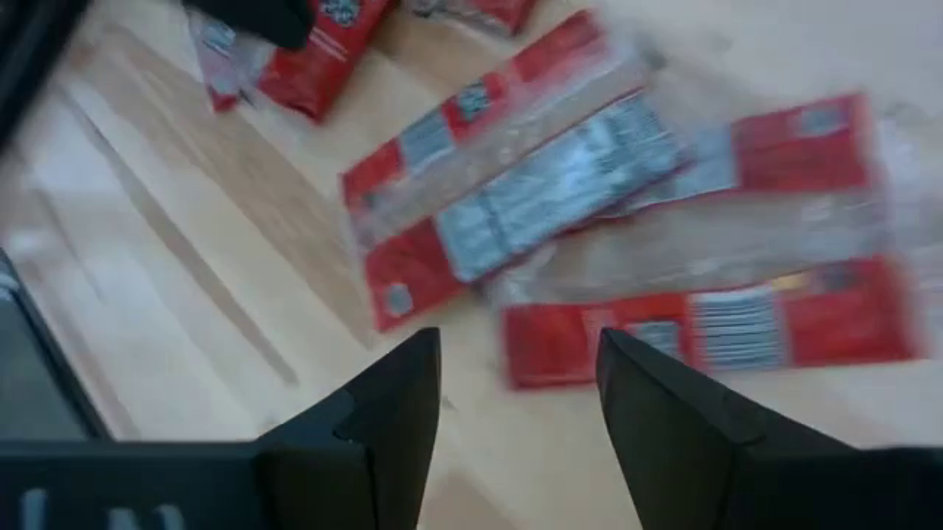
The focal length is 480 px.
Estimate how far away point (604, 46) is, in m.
0.200
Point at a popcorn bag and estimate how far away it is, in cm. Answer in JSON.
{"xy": [548, 142], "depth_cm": 20.0}
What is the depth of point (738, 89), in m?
0.196
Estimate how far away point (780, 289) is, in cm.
17.9
